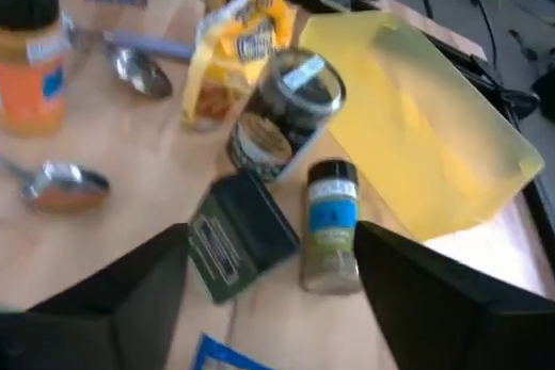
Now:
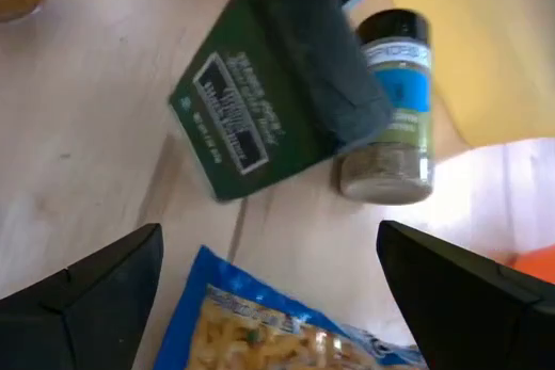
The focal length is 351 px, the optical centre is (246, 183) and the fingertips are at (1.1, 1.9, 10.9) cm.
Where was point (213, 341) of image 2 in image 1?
out of view
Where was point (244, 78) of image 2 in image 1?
[218, 230]
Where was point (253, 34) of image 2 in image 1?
[219, 209]
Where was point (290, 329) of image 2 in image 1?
out of view
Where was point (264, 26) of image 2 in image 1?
[223, 206]
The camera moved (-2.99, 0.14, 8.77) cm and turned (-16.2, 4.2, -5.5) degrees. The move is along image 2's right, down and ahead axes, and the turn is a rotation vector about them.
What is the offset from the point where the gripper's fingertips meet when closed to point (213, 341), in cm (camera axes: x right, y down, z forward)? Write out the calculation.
In image 1: out of view, so can't triangulate
Estimated depth ≈ 10.9 cm
Right of the camera = (x - centre x) × depth / focal length = (213 - 246) × 10.9 / 351 = -1.0 cm
Down from the camera = (y - centre y) × depth / focal length = (341 - 183) × 10.9 / 351 = 4.9 cm
From the fingertips = (right, down, depth) - fingertips = (-1.0, 4.9, 10.9) - (1.1, 1.9, 10.9) = (-2.1, 3.0, 0.0) cm
Between the fingers? no
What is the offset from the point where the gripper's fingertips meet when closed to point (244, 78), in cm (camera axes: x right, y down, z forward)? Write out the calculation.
In image 1: (218, 230)
Lens distortion: small
With the camera's turn undone = (218, 230) rotated by (16.2, -4.2, 5.5) degrees = (192, 126)
Disparity in x = 192 - 244 = -52 px
Pixels from centre = 192 - 246 = -54 px
Depth = (focal length × move right - pixels from centre × move ahead) / disparity = (351 × (-2.99) - (-54) × 8.77) / (-52) = (-1049.49 - (-473.58)) / (-52) = -575.91 / (-52) = 11.1 cm
Right of the camera = (x - centre x) × depth / focal length = (244 - 246) × 11.1 / 351 = -0.1 cm
Down from the camera = (y - centre y) × depth / focal length = (78 - 183) × 11.1 / 351 = -3.3 cm
From the fingertips = (right, down, depth) - fingertips = (-0.1, -3.3, 11.1) - (1.1, 1.9, 10.9) = (-1.2, -5.2, 0.2) cm
Between the fingers? no
